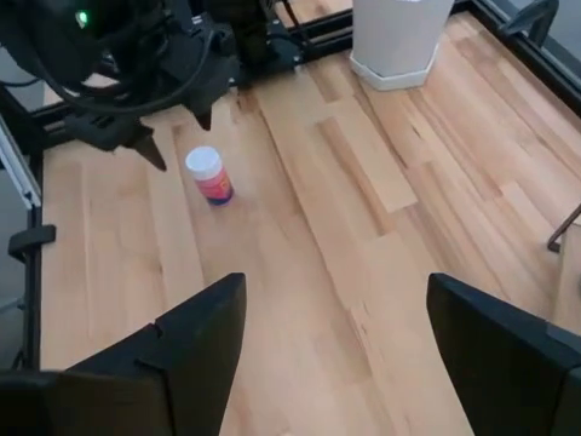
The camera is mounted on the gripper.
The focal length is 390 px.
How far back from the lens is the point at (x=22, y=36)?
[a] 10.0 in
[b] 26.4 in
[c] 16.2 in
[a]

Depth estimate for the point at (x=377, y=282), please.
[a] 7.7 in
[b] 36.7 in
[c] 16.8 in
[c]

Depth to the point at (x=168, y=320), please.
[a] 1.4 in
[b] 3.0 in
[b]

